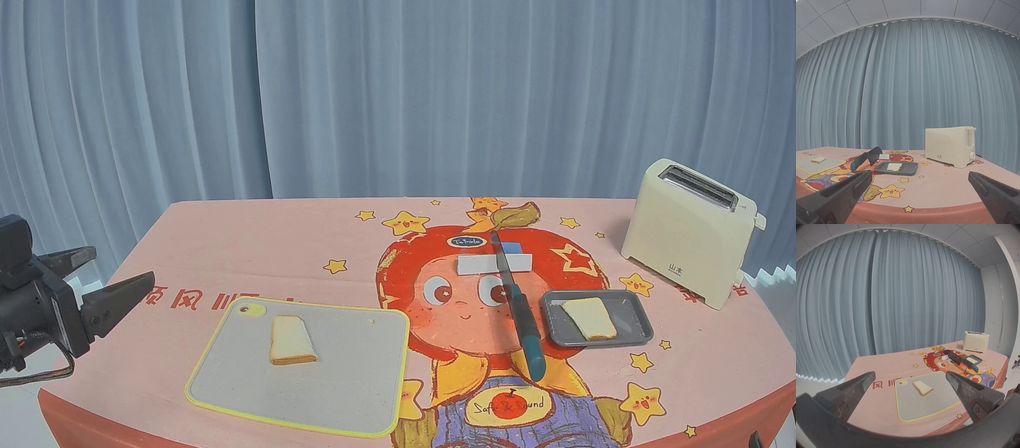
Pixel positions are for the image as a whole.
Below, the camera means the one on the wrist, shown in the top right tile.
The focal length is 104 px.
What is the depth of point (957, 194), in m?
0.209
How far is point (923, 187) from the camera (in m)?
0.250
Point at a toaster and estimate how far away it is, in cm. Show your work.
Position in the image: (951, 146)
Edges: (950, 127), (950, 164)
Apparent span = 164 − 127 = 37 px
Actual span ≈ 14.9 cm
Distance from the camera = focal length × actual span ÷ apparent span = 104 × 14.9 ÷ 37 = 41.9 cm
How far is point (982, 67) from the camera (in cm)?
129.5
